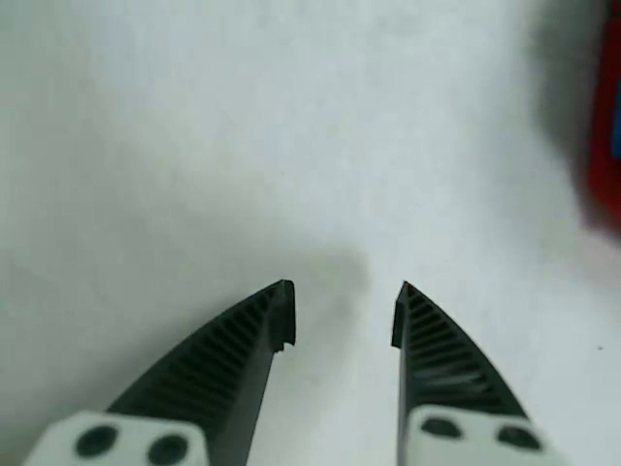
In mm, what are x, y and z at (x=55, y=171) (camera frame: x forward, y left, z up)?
(125, 75, 18)

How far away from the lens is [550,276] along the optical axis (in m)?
0.143

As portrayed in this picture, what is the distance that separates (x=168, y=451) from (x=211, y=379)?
20 millimetres

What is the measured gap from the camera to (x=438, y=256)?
0.454 ft

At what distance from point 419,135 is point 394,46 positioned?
0.098ft

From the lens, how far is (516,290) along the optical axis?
0.141 meters

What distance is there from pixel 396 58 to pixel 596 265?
95 millimetres

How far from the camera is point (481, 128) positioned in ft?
0.469

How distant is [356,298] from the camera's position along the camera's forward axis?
13.4cm

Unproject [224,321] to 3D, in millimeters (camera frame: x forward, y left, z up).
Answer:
(104, 23, -21)

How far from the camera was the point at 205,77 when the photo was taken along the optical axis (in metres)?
0.132

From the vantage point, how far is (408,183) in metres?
0.139

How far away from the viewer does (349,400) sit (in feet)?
0.432

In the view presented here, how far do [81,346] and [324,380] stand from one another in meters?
0.070

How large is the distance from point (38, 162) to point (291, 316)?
84 mm

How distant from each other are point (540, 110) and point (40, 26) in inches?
6.18

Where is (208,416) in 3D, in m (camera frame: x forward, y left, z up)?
(0.080, 0.020, -0.033)

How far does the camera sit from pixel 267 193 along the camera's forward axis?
133 millimetres
